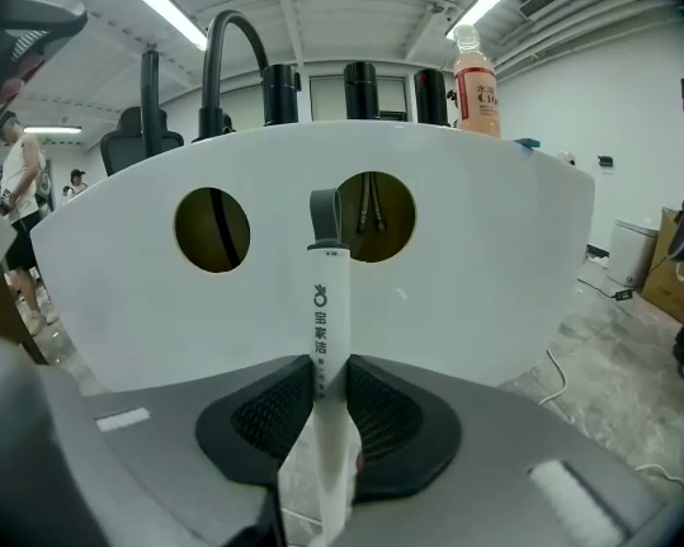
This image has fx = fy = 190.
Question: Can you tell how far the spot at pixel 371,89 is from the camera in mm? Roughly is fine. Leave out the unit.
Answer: 166

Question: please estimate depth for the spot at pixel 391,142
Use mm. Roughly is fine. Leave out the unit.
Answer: 172

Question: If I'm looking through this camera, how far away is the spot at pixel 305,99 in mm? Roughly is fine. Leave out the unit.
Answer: 2249

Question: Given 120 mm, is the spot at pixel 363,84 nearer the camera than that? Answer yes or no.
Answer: No.

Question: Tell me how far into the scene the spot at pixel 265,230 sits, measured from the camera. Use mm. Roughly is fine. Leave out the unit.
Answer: 194

